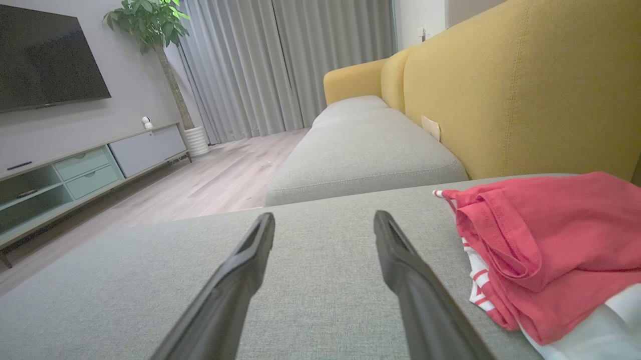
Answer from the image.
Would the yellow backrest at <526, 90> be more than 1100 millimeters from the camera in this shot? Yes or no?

no

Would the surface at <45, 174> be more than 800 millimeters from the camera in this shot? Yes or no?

yes

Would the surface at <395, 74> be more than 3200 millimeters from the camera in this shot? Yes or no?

no

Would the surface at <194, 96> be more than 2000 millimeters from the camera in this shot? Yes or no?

yes

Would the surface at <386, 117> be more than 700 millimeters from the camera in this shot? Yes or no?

yes

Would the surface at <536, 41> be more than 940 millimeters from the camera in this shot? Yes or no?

no

